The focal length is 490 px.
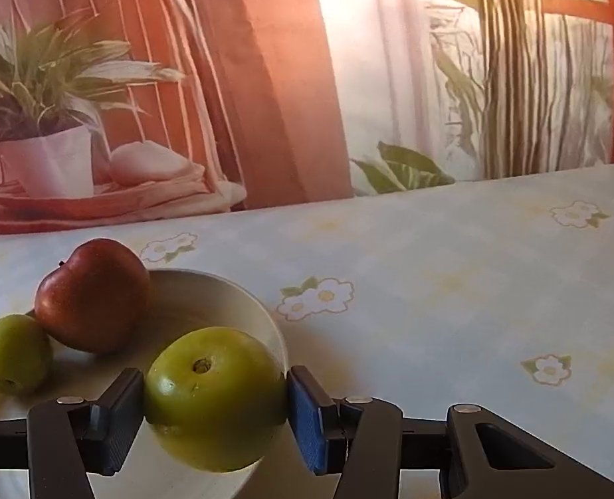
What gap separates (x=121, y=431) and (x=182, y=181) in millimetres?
430

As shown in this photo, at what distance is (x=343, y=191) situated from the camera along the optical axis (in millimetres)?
516

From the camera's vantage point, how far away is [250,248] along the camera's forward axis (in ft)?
1.144

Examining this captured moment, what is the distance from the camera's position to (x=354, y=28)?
41.2 centimetres

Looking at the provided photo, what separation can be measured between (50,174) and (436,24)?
0.439 metres

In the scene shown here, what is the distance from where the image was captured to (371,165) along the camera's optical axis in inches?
19.50

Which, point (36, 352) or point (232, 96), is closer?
point (36, 352)

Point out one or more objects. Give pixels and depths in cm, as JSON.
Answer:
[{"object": "red apple", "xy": [94, 296], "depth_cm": 24.1}, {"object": "green apple", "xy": [14, 353], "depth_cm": 23.0}]

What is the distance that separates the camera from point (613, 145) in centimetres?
42.9

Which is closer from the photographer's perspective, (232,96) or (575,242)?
(575,242)

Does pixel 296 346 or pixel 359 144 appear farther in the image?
pixel 359 144

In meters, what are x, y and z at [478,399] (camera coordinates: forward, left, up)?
(0.214, -0.082, -0.068)

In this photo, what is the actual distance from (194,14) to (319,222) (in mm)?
221

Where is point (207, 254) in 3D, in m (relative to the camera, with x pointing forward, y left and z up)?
(0.350, 0.071, -0.003)

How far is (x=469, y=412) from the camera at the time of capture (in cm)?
9.1

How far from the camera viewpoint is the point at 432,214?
34.9cm

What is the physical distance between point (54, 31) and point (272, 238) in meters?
0.303

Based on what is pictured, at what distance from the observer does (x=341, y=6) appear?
40.1 cm
